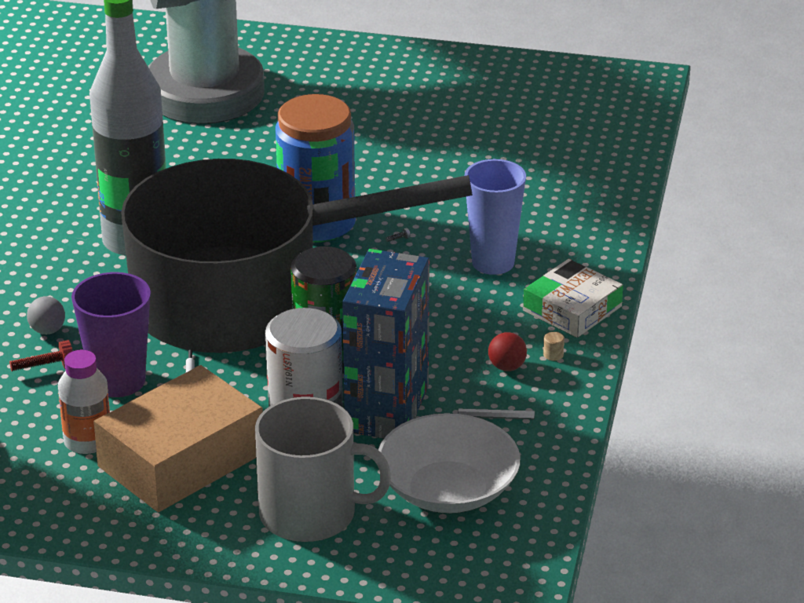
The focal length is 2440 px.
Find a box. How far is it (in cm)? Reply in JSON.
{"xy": [572, 297], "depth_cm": 256.1}
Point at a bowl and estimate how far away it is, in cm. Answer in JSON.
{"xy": [450, 462], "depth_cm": 237.8}
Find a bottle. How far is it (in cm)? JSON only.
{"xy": [82, 400], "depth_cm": 235.8}
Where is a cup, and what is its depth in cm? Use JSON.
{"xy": [115, 327], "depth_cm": 240.8}
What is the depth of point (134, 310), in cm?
240.7
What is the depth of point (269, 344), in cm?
237.0
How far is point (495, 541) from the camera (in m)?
2.289
